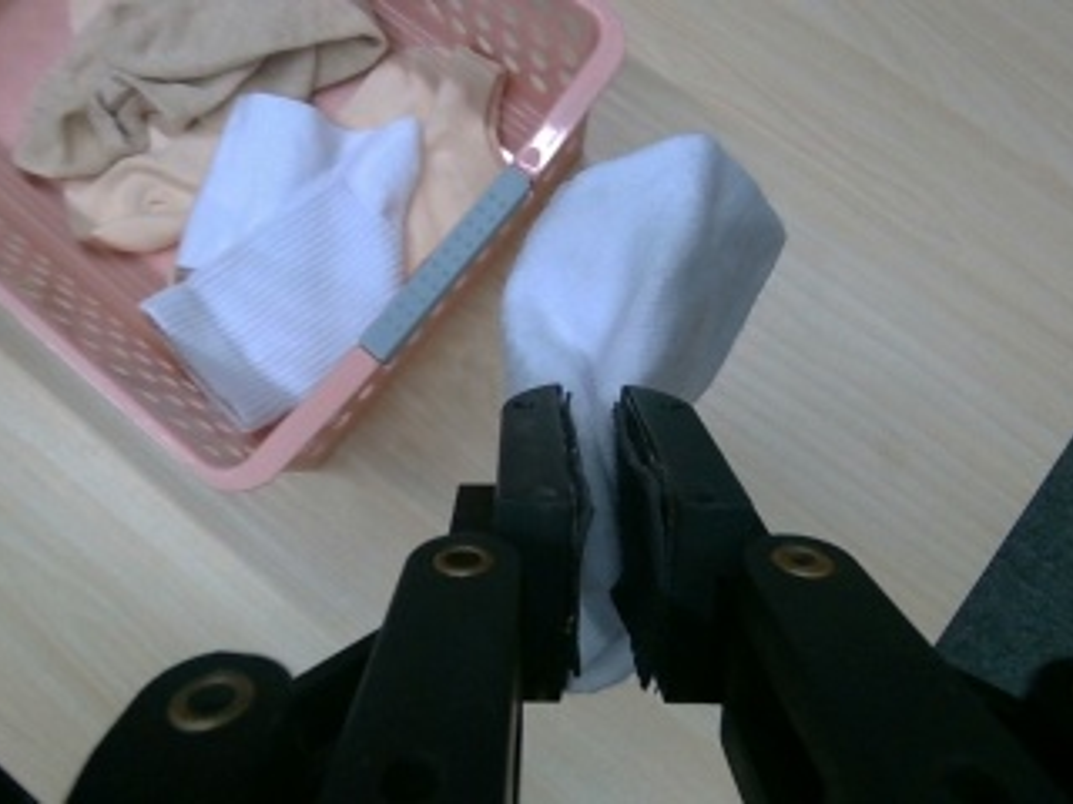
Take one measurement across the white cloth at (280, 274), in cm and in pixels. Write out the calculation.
Real size: about 13.2 cm
Edge pixels: (221, 402), (346, 132)
Size in pixels = sqrt((346 - 221)^2 + (402 - 132)^2) = 298 px
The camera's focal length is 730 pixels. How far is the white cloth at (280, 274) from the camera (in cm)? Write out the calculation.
Distance from the camera = focal length * real size / size in pixels = 730 * 13.2 / 298 = 32.3 cm
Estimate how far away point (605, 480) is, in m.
0.098
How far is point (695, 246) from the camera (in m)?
0.113
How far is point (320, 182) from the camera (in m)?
0.309
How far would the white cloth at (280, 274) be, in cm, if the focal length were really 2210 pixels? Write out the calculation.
Distance from the camera = focal length * real size / size in pixels = 2210 * 13.2 / 298 = 97.9 cm
